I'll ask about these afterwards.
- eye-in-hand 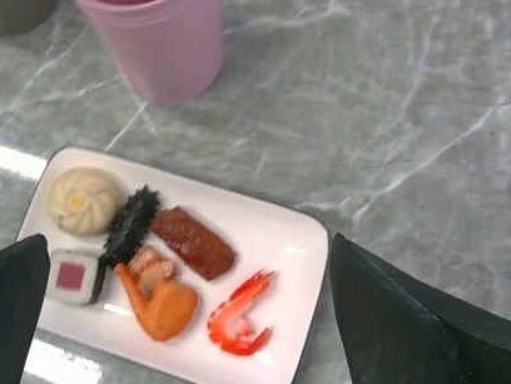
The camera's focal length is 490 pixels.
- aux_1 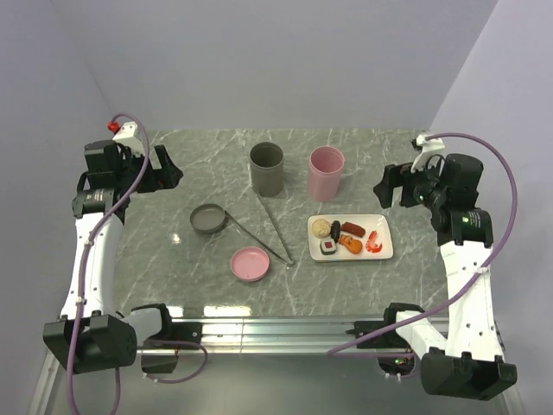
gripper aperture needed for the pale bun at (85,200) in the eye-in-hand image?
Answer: 5.9 cm.
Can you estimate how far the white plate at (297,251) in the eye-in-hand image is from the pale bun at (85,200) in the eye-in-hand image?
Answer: 17.7 cm.
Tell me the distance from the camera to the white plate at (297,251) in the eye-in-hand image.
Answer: 40.1 cm.
